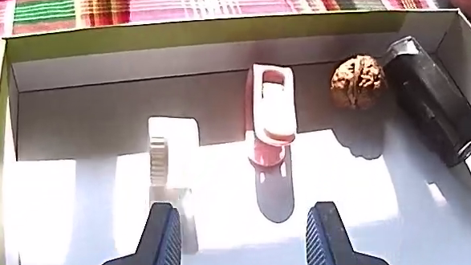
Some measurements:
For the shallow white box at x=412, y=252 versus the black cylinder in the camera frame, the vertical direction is down.
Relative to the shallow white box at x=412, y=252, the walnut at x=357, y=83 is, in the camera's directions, 0.02 m to the left, 0.07 m up and 0.03 m forward.
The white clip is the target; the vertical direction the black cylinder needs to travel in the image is down.
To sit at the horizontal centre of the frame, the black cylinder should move left.
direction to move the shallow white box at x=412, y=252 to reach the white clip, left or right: left
